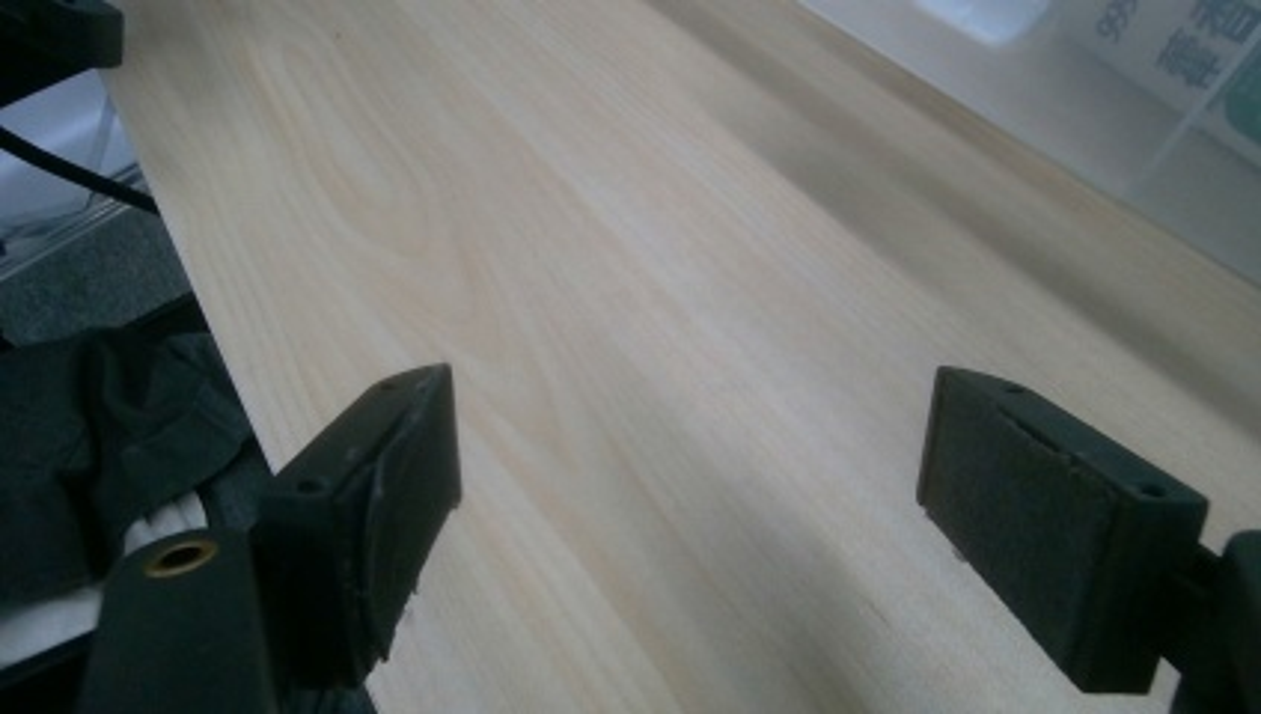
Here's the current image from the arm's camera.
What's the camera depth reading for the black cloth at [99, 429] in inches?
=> approx. 10.3 inches
